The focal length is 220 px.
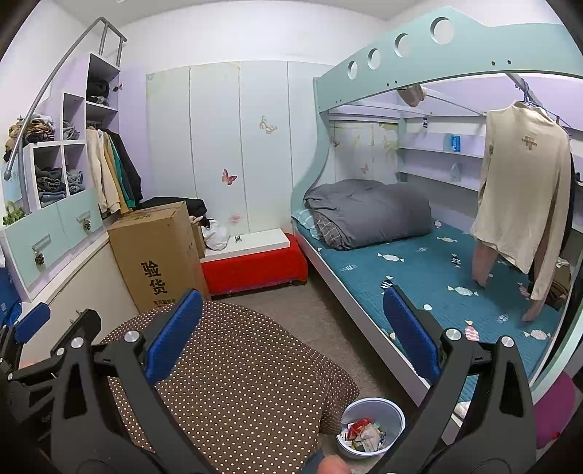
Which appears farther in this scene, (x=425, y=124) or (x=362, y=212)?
(x=425, y=124)

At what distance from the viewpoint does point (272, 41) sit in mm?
1418

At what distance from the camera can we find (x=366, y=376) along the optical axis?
92.5 cm

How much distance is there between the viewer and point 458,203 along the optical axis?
1.461 m

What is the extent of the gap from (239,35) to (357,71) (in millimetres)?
1105

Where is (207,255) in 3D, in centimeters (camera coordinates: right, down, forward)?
(-62.4, 22.5, 153.6)

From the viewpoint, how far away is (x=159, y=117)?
1378 millimetres

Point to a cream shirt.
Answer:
[521, 182]

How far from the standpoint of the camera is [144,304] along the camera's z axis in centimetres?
109.7

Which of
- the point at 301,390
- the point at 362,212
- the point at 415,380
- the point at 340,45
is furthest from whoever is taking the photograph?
the point at 340,45

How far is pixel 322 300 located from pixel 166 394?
138.8 centimetres

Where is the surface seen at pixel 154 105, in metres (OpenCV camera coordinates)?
(-1.090, -0.937, 1.329)

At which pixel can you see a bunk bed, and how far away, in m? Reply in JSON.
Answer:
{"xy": [419, 269], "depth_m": 1.090}

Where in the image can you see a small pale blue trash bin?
(371, 426)

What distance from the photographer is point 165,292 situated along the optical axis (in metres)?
1.111

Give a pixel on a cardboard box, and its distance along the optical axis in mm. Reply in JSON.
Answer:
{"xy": [156, 251], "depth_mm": 1025}

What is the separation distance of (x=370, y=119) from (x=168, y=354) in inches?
85.30

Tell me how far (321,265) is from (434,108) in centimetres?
161.6

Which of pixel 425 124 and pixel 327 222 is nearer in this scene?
pixel 327 222

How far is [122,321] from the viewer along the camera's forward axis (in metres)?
0.901

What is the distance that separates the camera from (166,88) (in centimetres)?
131.8
